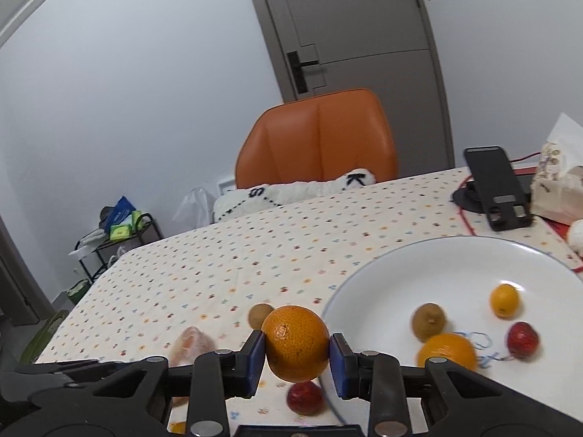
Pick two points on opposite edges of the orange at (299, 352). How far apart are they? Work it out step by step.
Actual size ~ 3.5 cm
Opposite edges: (290, 305), (305, 382)
Apparent size = sqrt((305 - 290)**2 + (382 - 305)**2) = 78 px
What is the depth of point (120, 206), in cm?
175.3
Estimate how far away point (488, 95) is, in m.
1.005
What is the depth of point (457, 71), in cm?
117.5
